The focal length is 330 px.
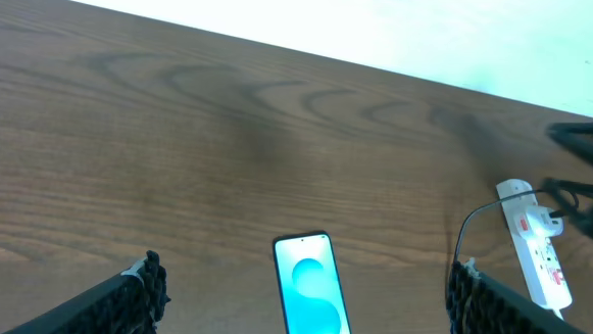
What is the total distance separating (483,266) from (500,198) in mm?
127

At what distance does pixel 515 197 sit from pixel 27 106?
2.319ft

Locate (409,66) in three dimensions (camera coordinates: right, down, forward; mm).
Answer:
(211, -186, 607)

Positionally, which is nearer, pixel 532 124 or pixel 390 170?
pixel 390 170

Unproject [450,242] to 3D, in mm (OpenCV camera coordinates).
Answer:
(235, 115, 494)

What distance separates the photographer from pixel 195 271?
37.4cm

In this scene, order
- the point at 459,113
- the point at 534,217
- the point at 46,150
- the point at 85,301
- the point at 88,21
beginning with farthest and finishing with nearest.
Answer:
the point at 459,113 → the point at 534,217 → the point at 88,21 → the point at 46,150 → the point at 85,301

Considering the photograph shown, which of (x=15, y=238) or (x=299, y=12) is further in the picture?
(x=299, y=12)

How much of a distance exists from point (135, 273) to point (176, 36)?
0.489 meters

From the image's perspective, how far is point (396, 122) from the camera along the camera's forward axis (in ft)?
1.855

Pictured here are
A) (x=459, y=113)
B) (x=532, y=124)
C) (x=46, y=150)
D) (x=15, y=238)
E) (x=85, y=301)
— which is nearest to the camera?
(x=85, y=301)

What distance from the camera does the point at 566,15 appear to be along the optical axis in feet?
1.671

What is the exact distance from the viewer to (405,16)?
0.507 m

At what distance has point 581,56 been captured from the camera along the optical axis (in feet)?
1.941

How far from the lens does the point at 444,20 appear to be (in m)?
0.516

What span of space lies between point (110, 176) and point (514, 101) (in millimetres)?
776

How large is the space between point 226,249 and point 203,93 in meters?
0.221

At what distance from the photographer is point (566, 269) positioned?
546mm

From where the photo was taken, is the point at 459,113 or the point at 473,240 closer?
the point at 473,240

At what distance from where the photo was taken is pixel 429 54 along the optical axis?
0.581 metres

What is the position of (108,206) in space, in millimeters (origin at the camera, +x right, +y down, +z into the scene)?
(-208, 44, 374)

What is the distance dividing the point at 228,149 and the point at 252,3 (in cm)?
21.8

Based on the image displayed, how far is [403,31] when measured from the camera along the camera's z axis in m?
0.533
